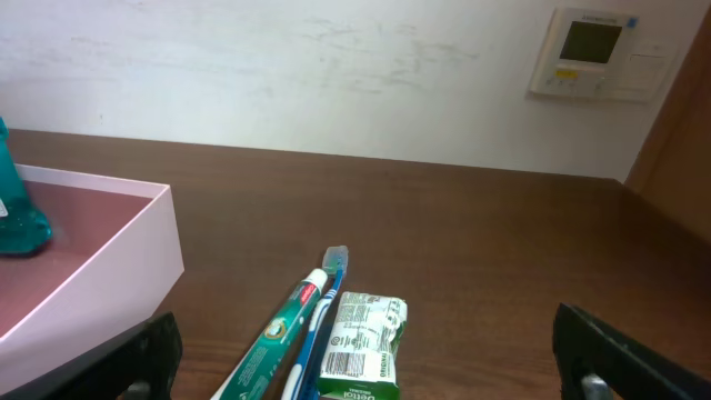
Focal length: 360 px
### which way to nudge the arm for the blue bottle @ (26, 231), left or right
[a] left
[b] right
a

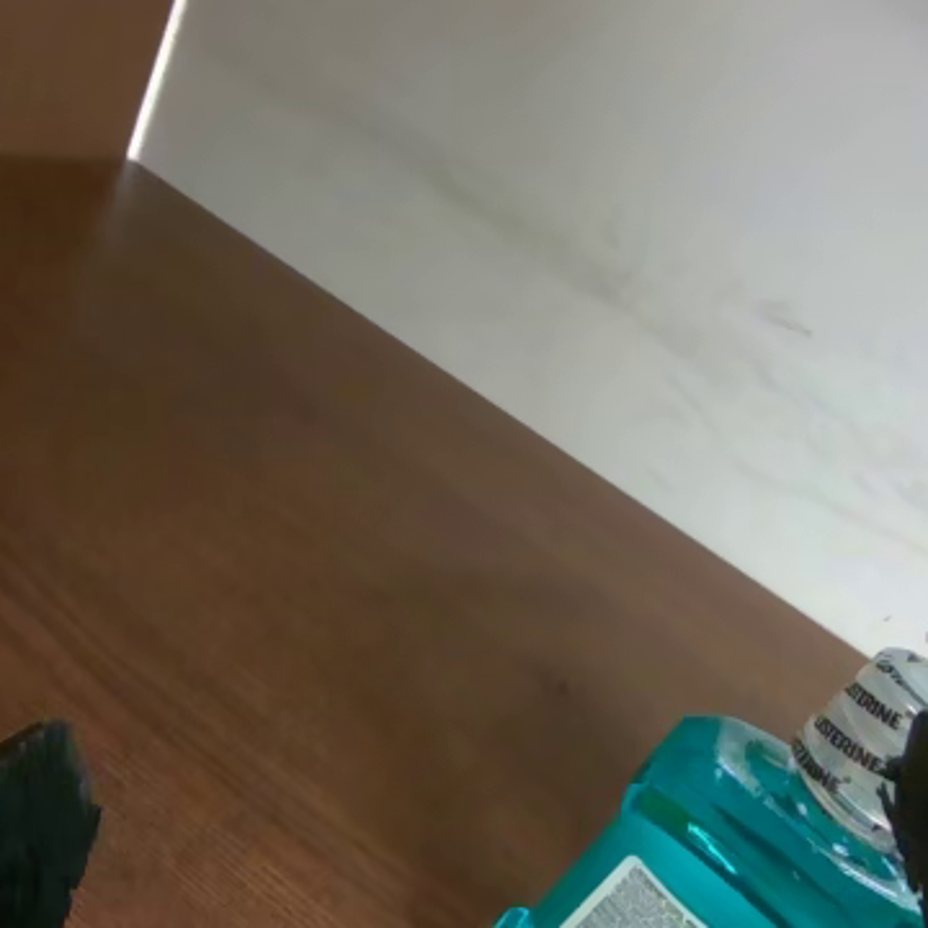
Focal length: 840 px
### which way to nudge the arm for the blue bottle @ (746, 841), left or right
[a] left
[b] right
b

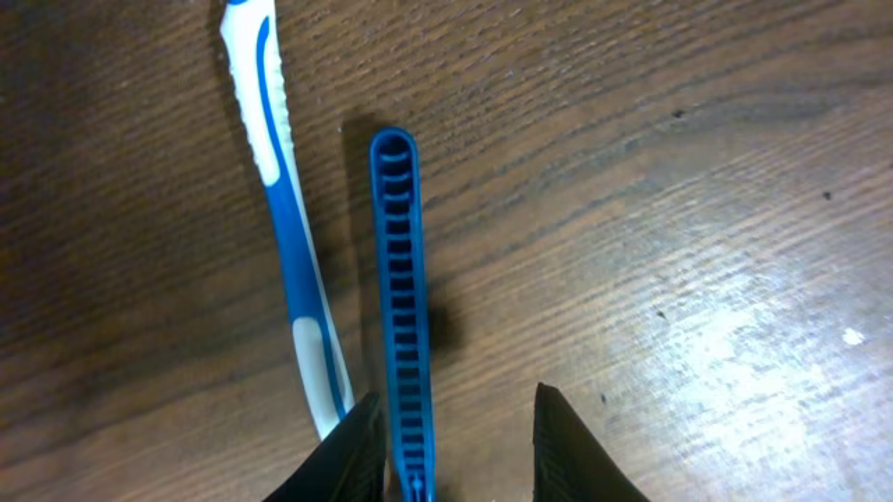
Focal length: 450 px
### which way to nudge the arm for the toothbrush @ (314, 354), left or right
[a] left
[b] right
a

